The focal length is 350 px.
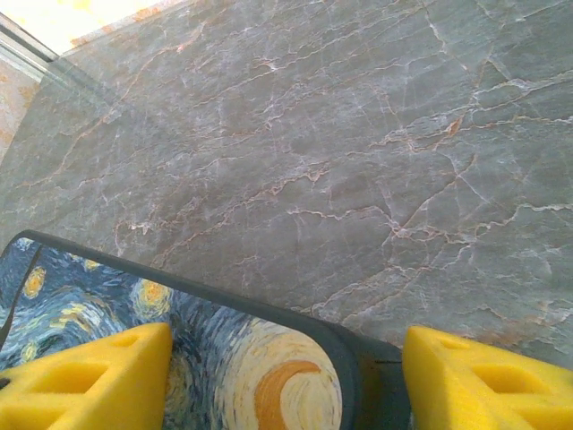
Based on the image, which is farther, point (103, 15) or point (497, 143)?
point (103, 15)

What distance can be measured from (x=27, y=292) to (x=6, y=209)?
0.290 m

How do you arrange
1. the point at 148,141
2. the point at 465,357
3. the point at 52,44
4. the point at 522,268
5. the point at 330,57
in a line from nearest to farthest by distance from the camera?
1. the point at 465,357
2. the point at 522,268
3. the point at 330,57
4. the point at 148,141
5. the point at 52,44

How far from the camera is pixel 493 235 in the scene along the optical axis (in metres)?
0.134

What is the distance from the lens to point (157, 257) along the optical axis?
0.220 metres

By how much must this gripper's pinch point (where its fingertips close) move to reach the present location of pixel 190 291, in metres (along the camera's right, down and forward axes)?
(-0.028, -0.013, 0.004)

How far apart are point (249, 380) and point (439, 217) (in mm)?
104

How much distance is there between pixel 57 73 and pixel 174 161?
30.2 centimetres

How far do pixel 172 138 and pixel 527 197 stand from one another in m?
0.223

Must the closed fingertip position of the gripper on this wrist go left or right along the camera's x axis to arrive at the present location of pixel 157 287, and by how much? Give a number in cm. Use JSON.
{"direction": "left", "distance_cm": 4.0}

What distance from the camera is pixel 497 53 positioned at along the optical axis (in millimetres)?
160

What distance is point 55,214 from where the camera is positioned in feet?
0.995

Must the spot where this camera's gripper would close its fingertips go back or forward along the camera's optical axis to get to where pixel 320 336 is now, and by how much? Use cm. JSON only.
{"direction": "back", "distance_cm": 1.7}

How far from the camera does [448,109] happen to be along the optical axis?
6.35 inches

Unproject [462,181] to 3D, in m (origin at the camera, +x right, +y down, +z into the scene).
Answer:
(0.073, -0.013, 0.147)

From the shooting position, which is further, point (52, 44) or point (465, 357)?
point (52, 44)

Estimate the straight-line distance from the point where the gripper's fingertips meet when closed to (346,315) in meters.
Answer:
0.062

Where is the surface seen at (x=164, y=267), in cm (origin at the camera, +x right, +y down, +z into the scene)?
(-7.7, 3.4, 21.4)

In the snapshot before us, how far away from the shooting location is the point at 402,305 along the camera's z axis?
14.0 centimetres

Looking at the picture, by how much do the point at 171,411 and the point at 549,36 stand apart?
7.90 inches

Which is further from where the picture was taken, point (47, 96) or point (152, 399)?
point (47, 96)

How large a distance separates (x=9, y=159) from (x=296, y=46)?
0.374 meters

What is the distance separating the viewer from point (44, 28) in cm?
45.8

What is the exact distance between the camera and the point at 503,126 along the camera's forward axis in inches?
5.76

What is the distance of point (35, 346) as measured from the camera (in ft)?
0.398

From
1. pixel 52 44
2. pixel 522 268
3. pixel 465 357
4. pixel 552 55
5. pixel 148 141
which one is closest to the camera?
pixel 465 357

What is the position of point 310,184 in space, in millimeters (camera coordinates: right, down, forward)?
(11, -14, 183)
